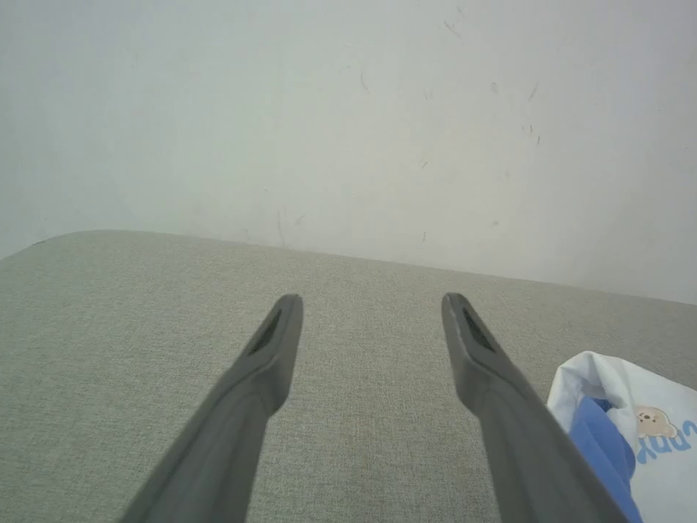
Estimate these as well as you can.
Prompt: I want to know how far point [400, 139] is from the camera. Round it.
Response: 0.56 meters

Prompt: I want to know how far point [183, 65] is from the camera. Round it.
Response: 0.52 meters

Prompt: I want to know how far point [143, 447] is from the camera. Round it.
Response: 0.22 meters

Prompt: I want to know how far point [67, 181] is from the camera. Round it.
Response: 0.61 meters

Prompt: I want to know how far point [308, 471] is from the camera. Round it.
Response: 0.22 meters

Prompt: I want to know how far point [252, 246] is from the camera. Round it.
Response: 0.51 meters

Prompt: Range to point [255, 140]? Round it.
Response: 0.57 meters

